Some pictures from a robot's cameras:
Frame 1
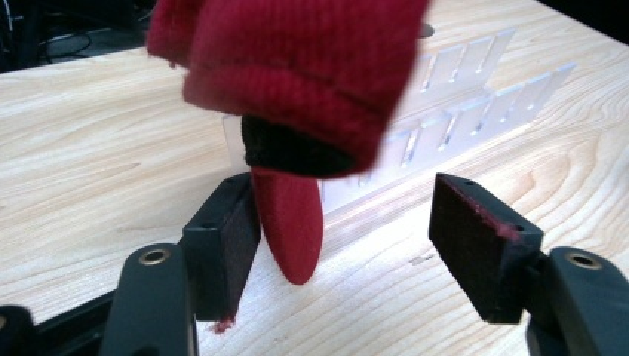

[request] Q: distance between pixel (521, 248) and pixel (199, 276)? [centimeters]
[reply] 7.2 cm
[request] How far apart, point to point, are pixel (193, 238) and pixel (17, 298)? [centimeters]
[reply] 19.0 cm
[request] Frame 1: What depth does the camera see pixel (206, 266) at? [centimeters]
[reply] 7.1 cm
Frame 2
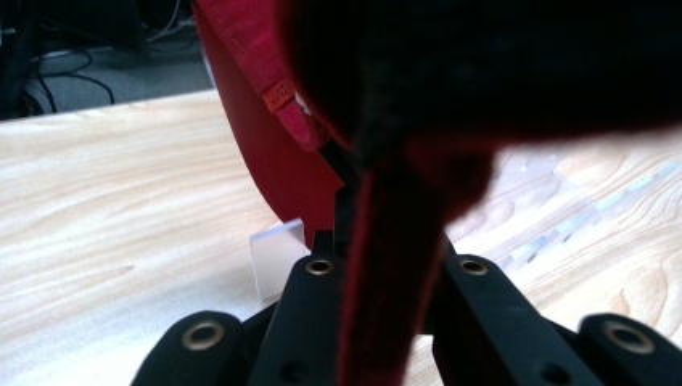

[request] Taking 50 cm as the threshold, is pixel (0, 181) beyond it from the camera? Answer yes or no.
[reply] No
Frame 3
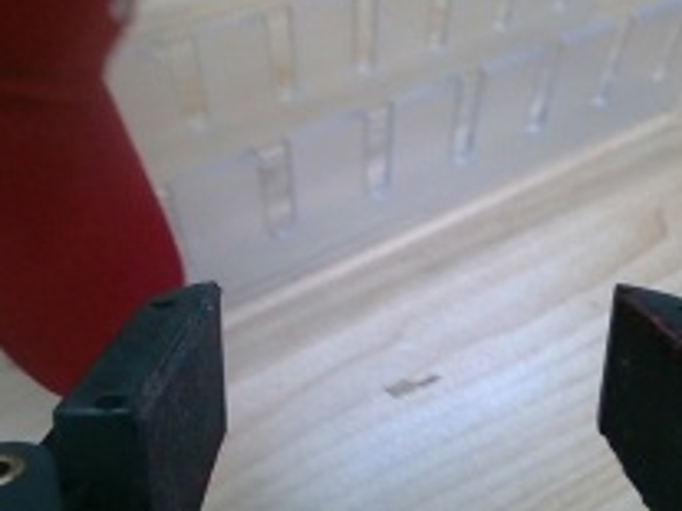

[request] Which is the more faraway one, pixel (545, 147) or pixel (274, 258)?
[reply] Pixel (545, 147)
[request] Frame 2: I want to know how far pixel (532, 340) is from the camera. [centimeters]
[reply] 5.6 cm
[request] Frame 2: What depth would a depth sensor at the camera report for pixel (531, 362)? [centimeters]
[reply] 5.1 cm
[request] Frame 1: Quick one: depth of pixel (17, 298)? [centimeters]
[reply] 18.2 cm
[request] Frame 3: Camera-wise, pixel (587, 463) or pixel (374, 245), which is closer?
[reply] Pixel (587, 463)
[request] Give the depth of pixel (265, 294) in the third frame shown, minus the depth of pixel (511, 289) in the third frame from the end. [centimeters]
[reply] 20.0 cm
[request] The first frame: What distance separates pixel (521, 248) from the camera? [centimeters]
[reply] 7.0 cm
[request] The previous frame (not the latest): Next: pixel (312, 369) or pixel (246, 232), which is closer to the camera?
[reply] Pixel (312, 369)
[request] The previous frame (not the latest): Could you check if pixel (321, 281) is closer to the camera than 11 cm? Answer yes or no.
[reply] Yes
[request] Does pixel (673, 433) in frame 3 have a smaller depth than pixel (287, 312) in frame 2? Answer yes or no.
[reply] No
